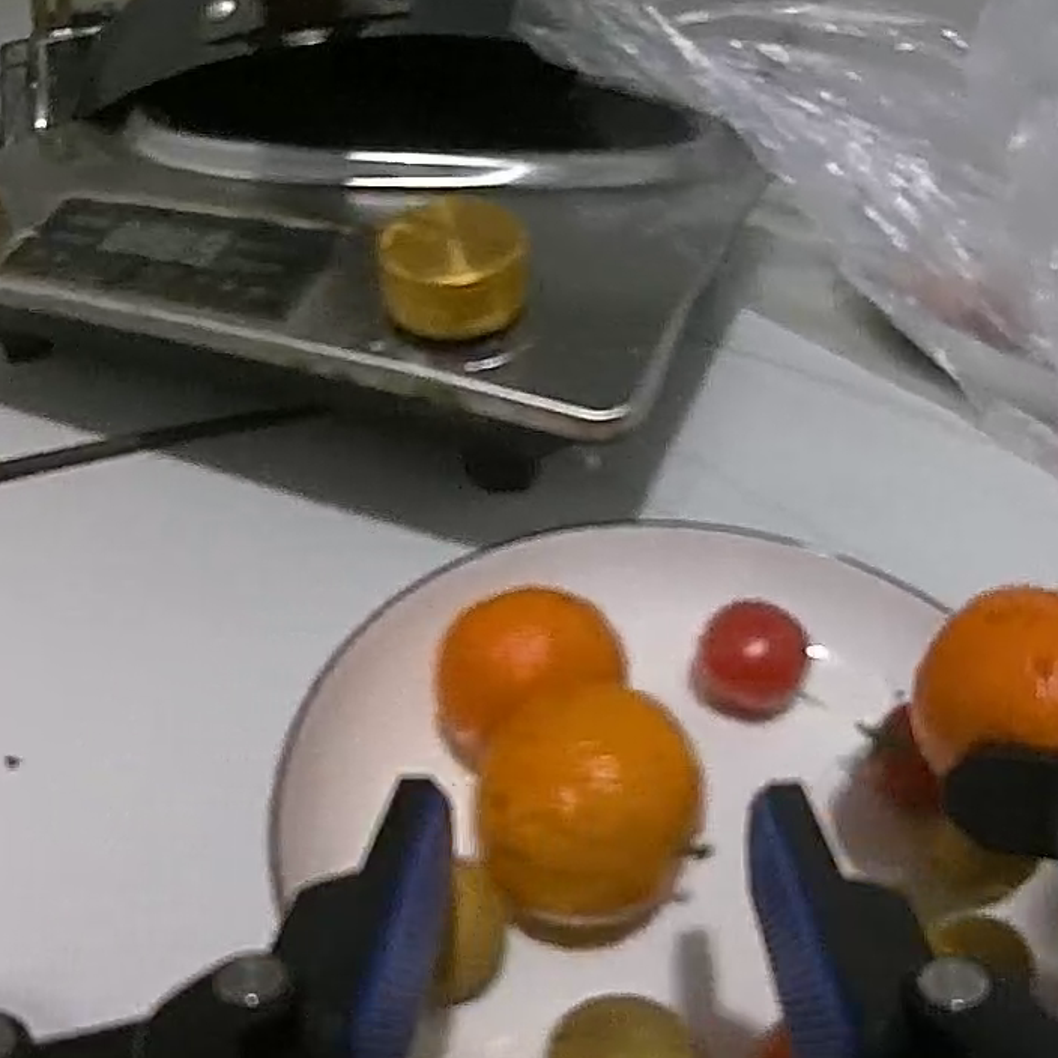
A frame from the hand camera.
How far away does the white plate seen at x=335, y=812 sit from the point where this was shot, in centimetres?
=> 16.8 cm
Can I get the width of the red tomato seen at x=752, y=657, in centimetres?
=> 2.8 cm
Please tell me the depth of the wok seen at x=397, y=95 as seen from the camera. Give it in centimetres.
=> 34.2 cm
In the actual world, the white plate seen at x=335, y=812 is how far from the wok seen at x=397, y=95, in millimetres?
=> 304 mm
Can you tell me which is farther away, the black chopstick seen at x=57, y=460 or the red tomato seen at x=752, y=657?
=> the black chopstick
